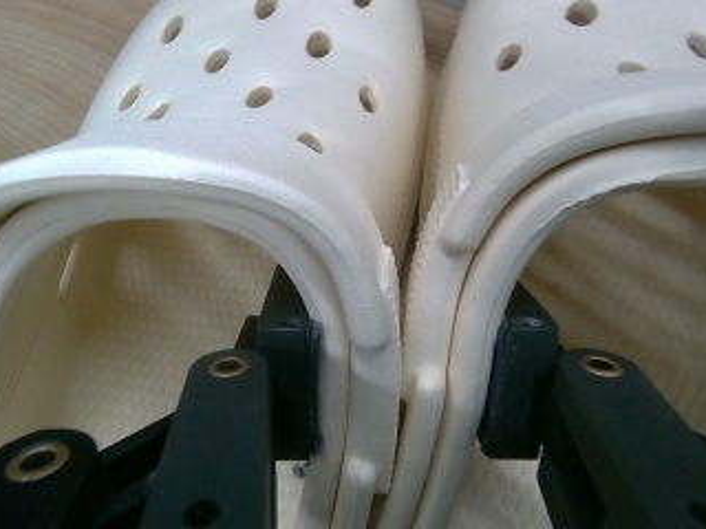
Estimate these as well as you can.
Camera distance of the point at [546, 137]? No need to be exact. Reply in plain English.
I'd estimate 72 millimetres.
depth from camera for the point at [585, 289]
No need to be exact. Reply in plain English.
Its depth is about 154 millimetres.
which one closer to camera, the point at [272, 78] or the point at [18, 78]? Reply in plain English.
The point at [272, 78], by the look of it.
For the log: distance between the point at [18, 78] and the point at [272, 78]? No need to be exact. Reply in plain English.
Approximately 213 millimetres.
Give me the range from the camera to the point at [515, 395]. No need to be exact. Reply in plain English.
Around 77 millimetres.
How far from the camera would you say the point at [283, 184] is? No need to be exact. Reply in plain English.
It's 70 millimetres away.
